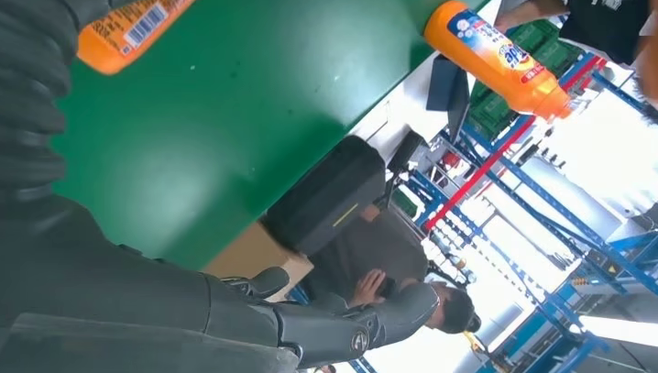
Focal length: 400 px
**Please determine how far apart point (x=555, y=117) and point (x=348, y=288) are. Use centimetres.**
104.9 centimetres

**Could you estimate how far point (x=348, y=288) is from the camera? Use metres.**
1.524 metres

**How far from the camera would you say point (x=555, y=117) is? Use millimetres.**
660 millimetres

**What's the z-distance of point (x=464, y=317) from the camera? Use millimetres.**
1365 millimetres

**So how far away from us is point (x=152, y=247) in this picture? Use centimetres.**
59.5 centimetres

